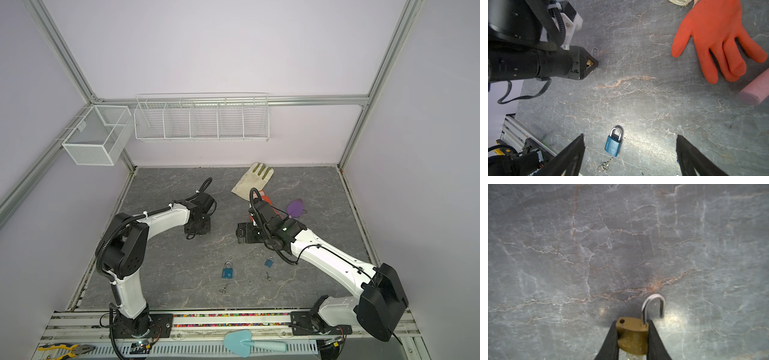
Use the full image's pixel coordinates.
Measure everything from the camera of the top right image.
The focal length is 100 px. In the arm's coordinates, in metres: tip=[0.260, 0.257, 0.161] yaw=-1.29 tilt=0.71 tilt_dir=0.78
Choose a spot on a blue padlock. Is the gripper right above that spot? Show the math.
Blue padlock: at (613, 144)
Where the gripper would land: (653, 116)
Error right in the picture ≈ -0.099 m
Error up in the picture ≈ -0.069 m
Picture right, in the arm's axes = (cos(yaw), sin(yaw)) = (cos(-1.29), sin(-1.29)) = (0.277, -0.961)
Picture up, in the arm's axes = (-sin(yaw), cos(yaw)) = (0.961, 0.277)
Move = error right * picture right + error up * picture up = -0.099 * (0.277, -0.961) + (-0.069) * (0.961, 0.277) = (-0.094, 0.076) m
Goal = tip + move = (0.260, 0.257) + (-0.094, 0.076) = (0.166, 0.333) m
Distance to move = sqrt((-0.094)^2 + 0.076^2) = 0.121 m
Lined up (within 0.02 m)? 0.121 >= 0.02, so no
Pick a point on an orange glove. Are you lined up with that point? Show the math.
Orange glove: at (716, 38)
Where the gripper would land: (653, 116)
Error right in the picture ≈ 0.125 m
Error up in the picture ≈ 0.141 m
Picture right, in the arm's axes = (cos(yaw), sin(yaw)) = (cos(-1.29), sin(-1.29)) = (0.277, -0.961)
Picture up, in the arm's axes = (-sin(yaw), cos(yaw)) = (0.961, 0.277)
Move = error right * picture right + error up * picture up = 0.125 * (0.277, -0.961) + 0.141 * (0.961, 0.277) = (0.170, -0.081) m
Goal = tip + move = (0.260, 0.257) + (0.170, -0.081) = (0.430, 0.176) m
Distance to move = sqrt(0.170^2 + (-0.081)^2) = 0.188 m
Lined up (within 0.02 m)? 0.188 >= 0.02, so no
